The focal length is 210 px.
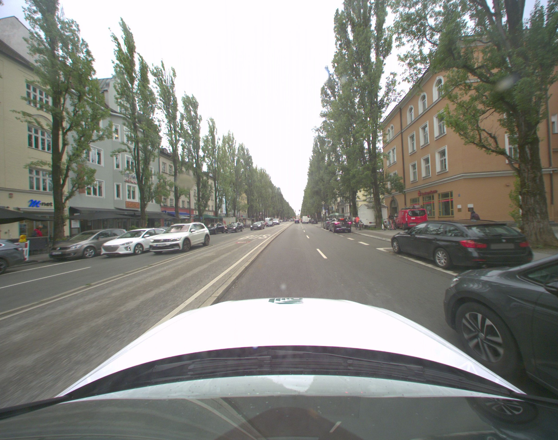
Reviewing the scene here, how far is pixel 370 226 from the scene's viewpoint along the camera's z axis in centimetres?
2489

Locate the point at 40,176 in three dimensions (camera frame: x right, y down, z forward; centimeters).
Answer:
(-2219, -383, 1908)

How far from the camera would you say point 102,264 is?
8.95 metres

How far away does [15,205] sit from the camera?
671 inches

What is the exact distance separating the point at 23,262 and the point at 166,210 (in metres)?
29.7

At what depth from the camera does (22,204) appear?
17.5 meters

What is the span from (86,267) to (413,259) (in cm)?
1266

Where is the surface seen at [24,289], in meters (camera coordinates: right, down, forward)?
(-7.02, 1.89, 5.67)

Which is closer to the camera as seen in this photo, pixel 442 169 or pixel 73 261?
pixel 73 261

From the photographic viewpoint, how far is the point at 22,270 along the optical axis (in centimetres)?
871

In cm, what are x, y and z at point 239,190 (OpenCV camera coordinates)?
(-1198, -764, 5775)

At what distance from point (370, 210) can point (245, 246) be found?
60.0 feet

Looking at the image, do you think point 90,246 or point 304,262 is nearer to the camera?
point 304,262

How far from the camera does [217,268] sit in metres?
6.29

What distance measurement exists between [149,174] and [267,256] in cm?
2076

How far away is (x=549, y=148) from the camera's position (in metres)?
22.6

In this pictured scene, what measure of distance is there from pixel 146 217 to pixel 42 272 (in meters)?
16.6

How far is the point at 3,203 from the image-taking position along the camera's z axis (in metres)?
16.4

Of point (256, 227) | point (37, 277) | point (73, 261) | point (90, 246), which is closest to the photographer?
point (37, 277)

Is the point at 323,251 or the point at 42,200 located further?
the point at 42,200

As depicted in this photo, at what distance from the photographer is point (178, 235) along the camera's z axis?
1167 cm

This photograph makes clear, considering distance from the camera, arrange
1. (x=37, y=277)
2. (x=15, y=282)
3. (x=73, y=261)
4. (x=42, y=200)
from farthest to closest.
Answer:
(x=42, y=200) > (x=73, y=261) > (x=37, y=277) > (x=15, y=282)

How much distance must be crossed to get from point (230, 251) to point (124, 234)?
7.81 meters
